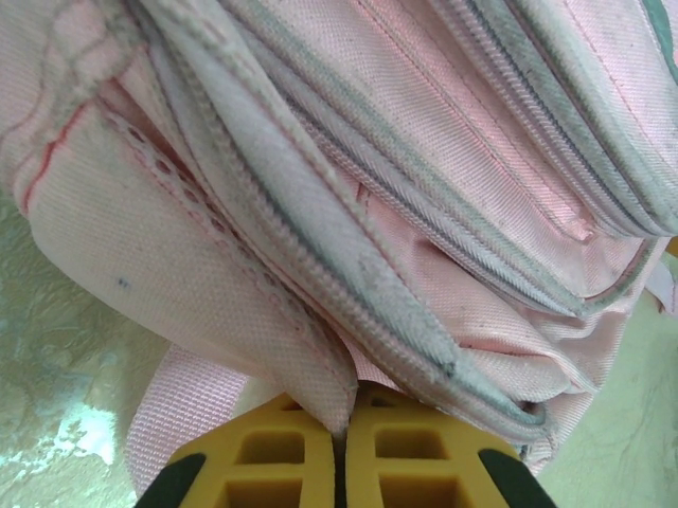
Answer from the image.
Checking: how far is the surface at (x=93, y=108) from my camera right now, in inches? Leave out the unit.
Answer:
2.5
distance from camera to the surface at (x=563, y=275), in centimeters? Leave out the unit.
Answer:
12.2
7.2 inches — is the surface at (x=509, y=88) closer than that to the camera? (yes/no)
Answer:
yes
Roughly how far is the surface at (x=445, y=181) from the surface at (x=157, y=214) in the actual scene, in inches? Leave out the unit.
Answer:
2.5
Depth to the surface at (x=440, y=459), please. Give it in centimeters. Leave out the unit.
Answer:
6.4
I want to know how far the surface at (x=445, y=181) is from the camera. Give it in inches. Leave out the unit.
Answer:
3.8
